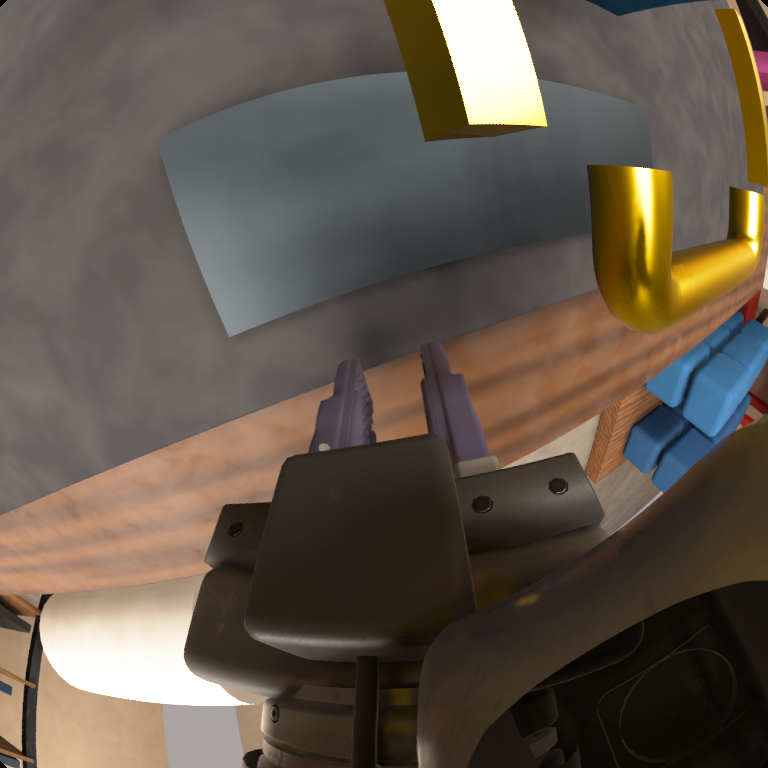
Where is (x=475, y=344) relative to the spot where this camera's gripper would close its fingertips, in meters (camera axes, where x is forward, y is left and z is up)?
(0.059, -0.058, 0.023)

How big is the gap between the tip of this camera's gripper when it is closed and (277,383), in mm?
64

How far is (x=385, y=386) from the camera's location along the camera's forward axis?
212 mm

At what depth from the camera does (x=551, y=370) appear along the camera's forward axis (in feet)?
0.84

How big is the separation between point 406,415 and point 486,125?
209mm

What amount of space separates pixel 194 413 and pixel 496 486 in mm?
163

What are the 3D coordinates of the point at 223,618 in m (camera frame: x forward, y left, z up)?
(0.051, 0.034, -0.050)

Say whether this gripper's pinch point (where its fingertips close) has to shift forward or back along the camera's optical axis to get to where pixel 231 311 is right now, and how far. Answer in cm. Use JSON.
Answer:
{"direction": "back", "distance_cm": 2.4}

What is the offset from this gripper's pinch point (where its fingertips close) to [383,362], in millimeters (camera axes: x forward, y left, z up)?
(24, 6, 8)

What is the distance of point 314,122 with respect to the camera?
0.10m

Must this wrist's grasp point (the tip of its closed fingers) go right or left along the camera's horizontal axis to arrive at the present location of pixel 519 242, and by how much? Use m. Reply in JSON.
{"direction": "right", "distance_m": 0.070}

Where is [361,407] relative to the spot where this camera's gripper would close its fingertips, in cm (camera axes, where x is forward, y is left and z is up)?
(-3.4, 1.4, -1.3)

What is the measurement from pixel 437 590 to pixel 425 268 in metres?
0.14

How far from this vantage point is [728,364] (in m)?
1.16

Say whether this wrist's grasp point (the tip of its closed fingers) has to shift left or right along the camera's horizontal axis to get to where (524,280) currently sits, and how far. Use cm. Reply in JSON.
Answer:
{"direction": "right", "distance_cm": 8.2}

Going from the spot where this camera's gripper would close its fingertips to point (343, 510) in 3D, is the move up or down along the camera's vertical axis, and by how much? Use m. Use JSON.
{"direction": "down", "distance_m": 0.023}

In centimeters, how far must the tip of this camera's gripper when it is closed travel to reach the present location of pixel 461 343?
7.6

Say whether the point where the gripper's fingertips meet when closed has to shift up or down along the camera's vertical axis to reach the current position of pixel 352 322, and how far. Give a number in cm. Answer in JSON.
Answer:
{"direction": "up", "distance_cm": 2.7}

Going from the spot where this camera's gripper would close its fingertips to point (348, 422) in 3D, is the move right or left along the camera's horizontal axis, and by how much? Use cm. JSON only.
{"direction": "left", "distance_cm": 1.8}

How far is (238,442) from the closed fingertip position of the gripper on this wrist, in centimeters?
11.9
